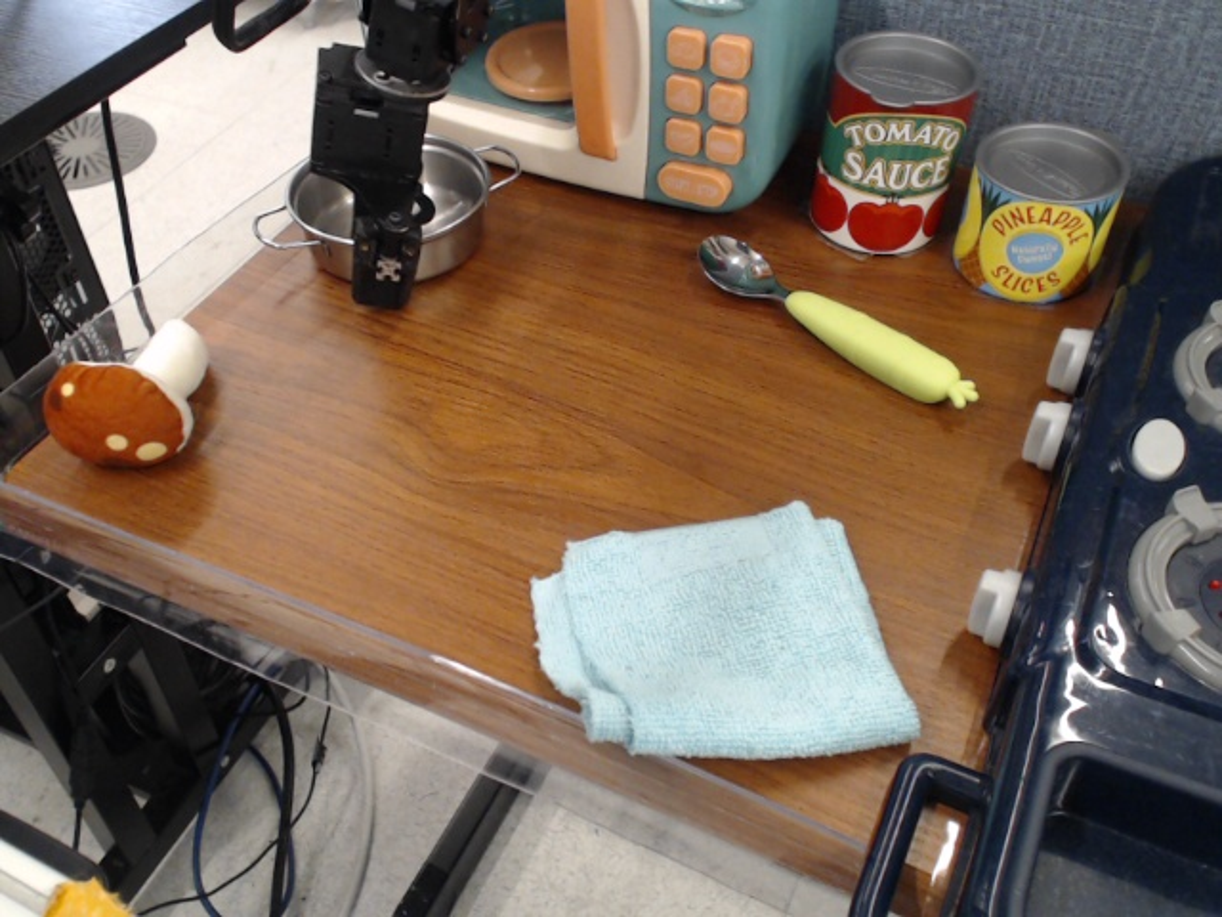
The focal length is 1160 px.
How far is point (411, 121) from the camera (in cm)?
49.3
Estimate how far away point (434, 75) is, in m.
0.48
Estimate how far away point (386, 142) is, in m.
0.50
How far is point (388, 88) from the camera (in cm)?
47.5
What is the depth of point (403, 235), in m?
0.51
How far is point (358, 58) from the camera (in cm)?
48.5
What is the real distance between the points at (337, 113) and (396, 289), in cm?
8.7
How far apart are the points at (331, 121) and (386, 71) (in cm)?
3.2
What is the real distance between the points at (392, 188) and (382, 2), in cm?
7.8
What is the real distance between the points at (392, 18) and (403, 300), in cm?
12.8
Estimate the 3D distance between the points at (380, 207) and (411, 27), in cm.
7.4
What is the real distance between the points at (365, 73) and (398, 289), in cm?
10.1
